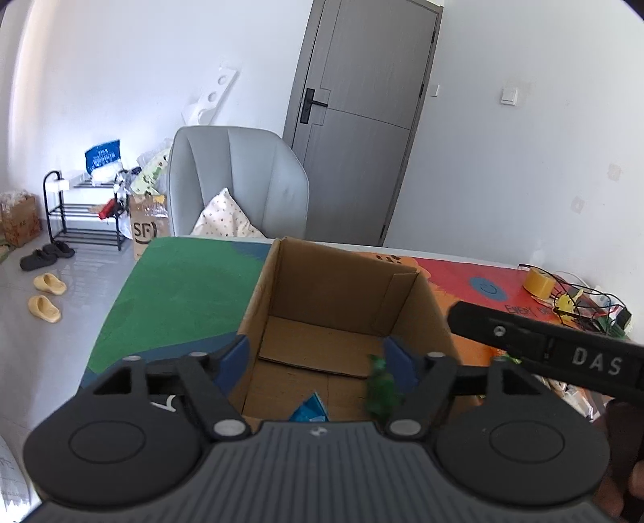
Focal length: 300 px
Measured from the camera, the point at (216, 332) is 0.31 m away.
Between the point at (370, 235) and the point at (181, 111), the one that lies farther from the camera is the point at (370, 235).
Of the point at (296, 116) and the point at (263, 221), the one nearer the lens is the point at (263, 221).
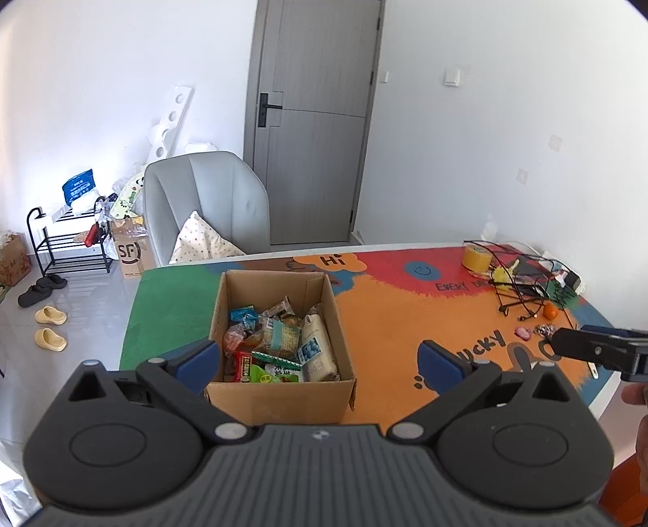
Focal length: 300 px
Measured from the camera, the point at (418, 313) is 0.57 m away.
Between the point at (464, 105) and the point at (380, 311), the one that lies farther from the camera is the point at (464, 105).
Of the point at (416, 65) and the point at (430, 33), the one nearer the lens is the point at (430, 33).
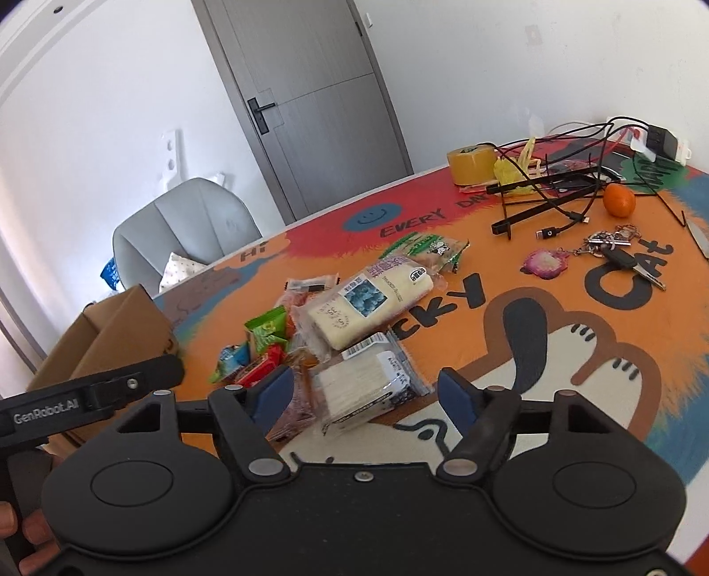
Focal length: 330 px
Measured from the camera, the point at (567, 382) is 0.18 m away.
Between the point at (161, 87) and the point at (518, 160), the one that lies farther from the camera is the point at (161, 87).
Of the point at (360, 27) and the point at (368, 292), the one nearer the lens is the point at (368, 292).
